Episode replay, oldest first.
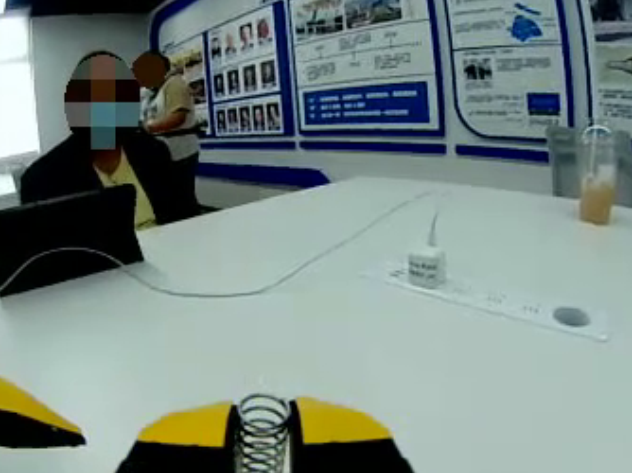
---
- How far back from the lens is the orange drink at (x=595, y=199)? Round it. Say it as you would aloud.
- fifty-eight centimetres
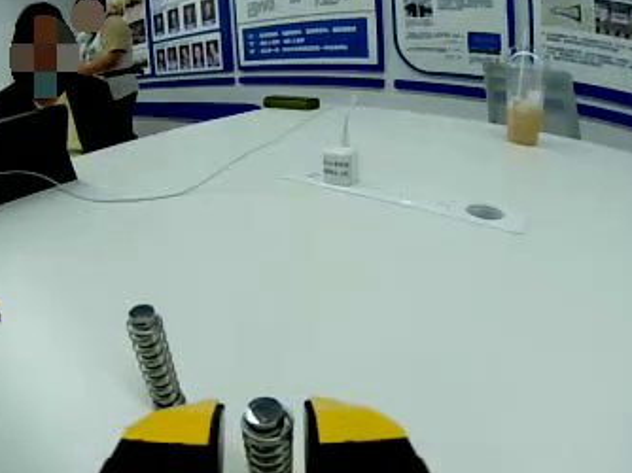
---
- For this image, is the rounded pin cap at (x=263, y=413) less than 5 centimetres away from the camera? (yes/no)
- no
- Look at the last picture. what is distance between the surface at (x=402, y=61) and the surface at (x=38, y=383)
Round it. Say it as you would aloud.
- two hundred twenty-six centimetres
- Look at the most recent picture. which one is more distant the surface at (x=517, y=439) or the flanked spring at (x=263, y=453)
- the surface at (x=517, y=439)
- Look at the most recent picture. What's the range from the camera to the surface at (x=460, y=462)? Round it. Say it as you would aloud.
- fourteen centimetres
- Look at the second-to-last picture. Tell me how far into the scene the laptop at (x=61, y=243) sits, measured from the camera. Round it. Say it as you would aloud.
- forty-six centimetres
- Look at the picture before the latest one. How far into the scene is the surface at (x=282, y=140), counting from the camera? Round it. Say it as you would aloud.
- three hundred nine centimetres
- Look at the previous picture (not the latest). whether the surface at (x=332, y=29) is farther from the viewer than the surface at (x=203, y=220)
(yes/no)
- yes
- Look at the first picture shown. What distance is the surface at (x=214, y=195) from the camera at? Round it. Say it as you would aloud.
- four hundred seven centimetres
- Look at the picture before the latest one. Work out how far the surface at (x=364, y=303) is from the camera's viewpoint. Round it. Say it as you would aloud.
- forty-one centimetres
